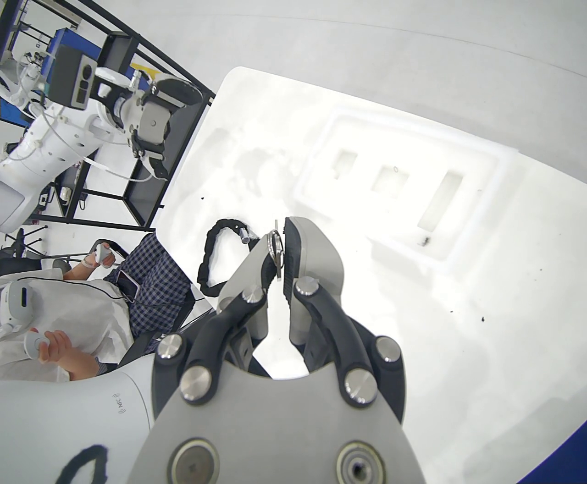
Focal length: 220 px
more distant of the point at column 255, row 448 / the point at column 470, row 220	the point at column 470, row 220
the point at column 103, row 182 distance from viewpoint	102.3 in
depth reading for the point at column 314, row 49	47.0 in
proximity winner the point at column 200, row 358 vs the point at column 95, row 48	the point at column 200, row 358
